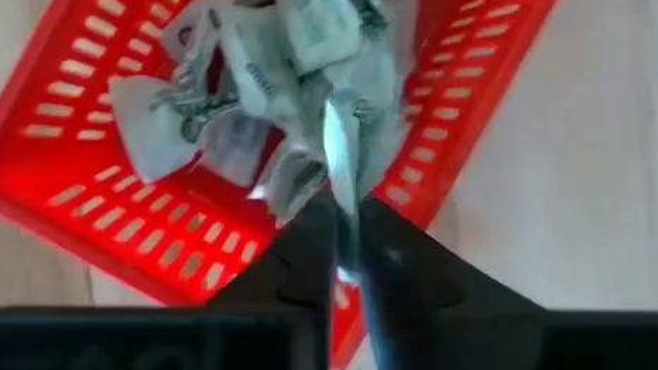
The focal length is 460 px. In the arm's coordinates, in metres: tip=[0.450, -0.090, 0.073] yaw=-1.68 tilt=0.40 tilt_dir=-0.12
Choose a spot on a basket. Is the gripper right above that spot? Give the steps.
Basket: at (171, 233)
Going straight down, the gripper lands at: (334, 196)
Error right in the image ≈ -0.052 m
Error up in the image ≈ -0.009 m
Image right, in the arm's axes = (cos(yaw), sin(yaw)) = (cos(-1.68), sin(-1.68)) = (-0.109, -0.994)
Image up, in the arm's axes = (-sin(yaw), cos(yaw)) = (0.994, -0.109)
Move = error right · image right + error up · image up = -0.052 · (-0.109, -0.994) + (-0.009) · (0.994, -0.109) = (-0.003, 0.053) m
New position = tip + move = (0.450, -0.090) + (-0.003, 0.053) = (0.447, -0.037) m
Distance to move = √((-0.003)² + 0.053²) = 0.053 m
Lined up (within 0.02 m)? 0.053 ≥ 0.02, so no
